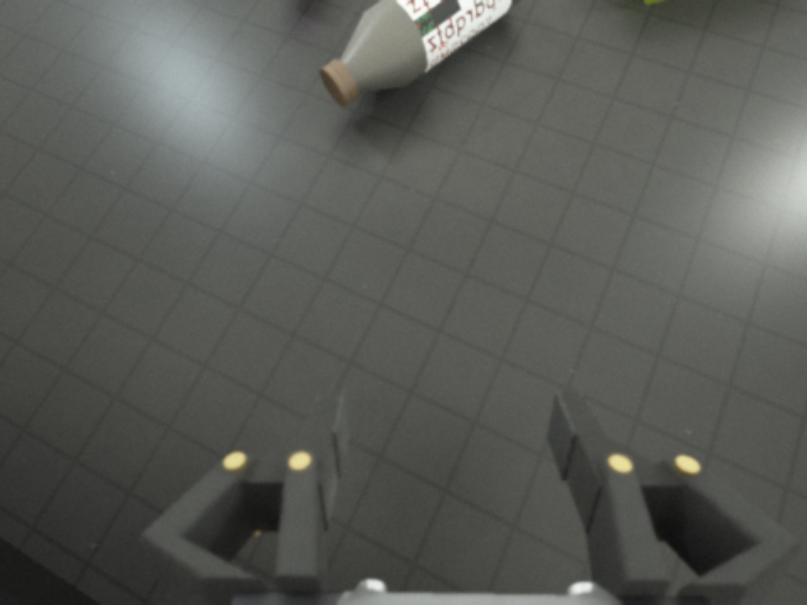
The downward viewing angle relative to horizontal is 73°.
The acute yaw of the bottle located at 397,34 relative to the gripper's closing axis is 40°.
